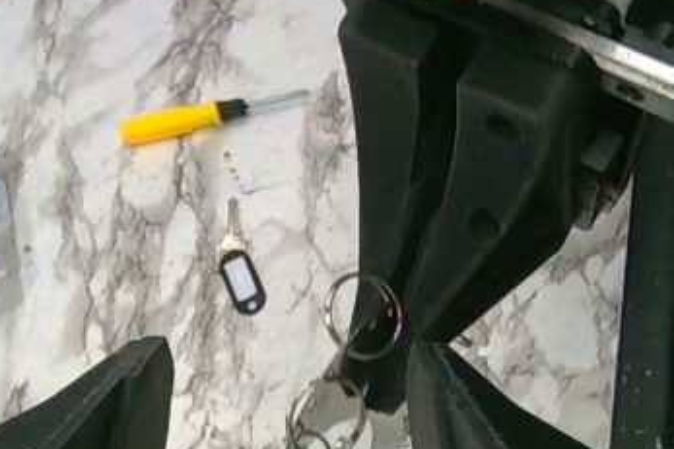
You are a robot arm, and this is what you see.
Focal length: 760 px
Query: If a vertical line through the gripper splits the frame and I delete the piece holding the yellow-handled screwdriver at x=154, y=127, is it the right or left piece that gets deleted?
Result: left
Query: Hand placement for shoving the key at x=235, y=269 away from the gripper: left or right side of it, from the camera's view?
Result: right
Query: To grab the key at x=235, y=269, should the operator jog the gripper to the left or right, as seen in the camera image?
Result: left
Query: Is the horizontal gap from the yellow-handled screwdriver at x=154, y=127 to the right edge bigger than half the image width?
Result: yes
